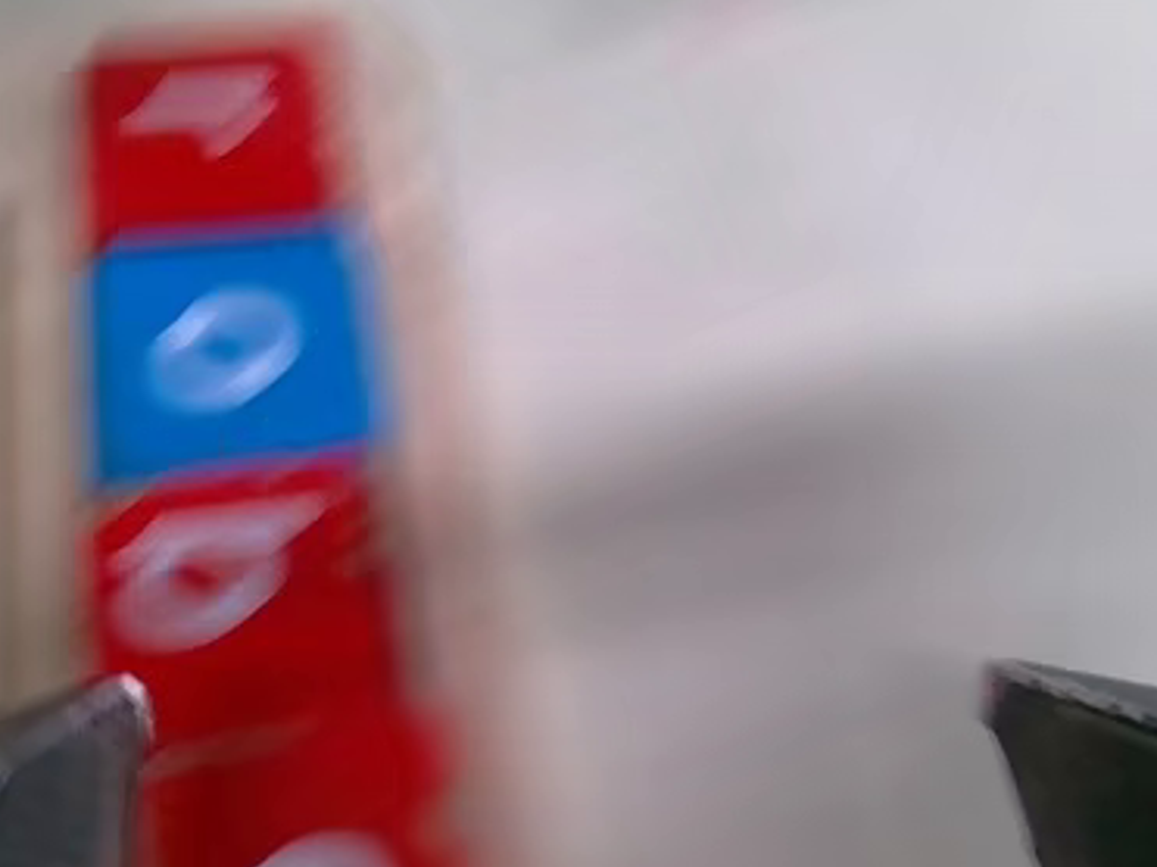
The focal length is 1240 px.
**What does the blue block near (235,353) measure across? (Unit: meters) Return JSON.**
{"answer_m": 0.032}

